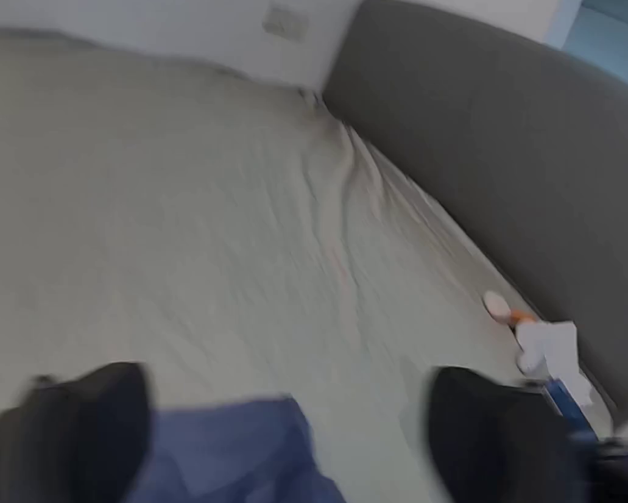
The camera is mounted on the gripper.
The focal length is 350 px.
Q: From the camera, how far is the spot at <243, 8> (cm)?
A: The depth of the spot at <243, 8> is 104.2 centimeters.
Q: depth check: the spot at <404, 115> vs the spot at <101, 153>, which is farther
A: Between the spot at <404, 115> and the spot at <101, 153>, the one lying at greater depth is the spot at <404, 115>.
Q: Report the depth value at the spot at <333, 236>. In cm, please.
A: Measured from the camera, the spot at <333, 236> is 57.1 centimeters away.
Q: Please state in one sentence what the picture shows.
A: The picture shows a bed-like surface covered with a pale sheet, with a dark blue fabric item lying on it between two blurred dark gripper fingers.
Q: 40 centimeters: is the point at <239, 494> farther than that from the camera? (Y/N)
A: N.
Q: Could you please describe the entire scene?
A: A pale, slightly wrinkled sheet covers a broad surface that meets a dark grey padded panel on the right and a light wall at the back. A piece of blue fabric lies at the bottom between two blurred dark gripper fingers. Near the panel on the right are a few small items, including something white, something orange and a dark blue object.
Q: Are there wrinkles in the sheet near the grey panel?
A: Yes, the sheet is wrinkled there.
